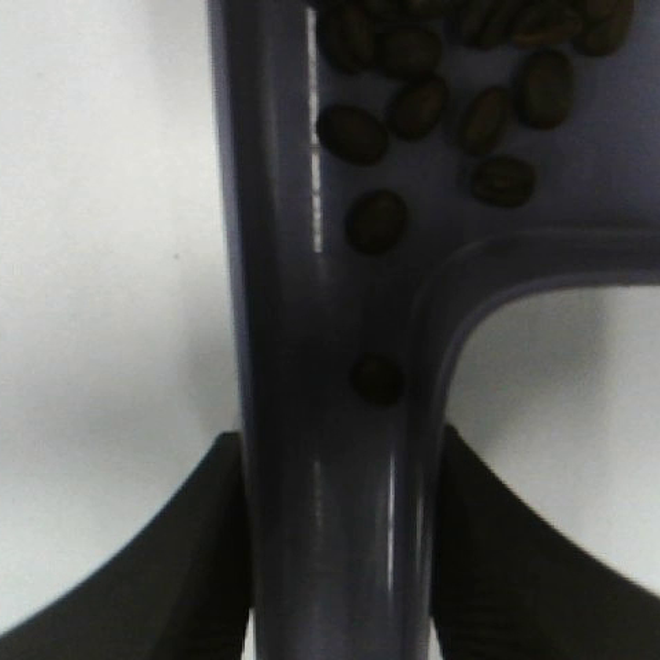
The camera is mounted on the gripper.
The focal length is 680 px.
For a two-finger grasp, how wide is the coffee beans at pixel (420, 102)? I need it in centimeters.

about 1.2 cm

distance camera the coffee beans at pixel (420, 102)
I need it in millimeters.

about 116 mm

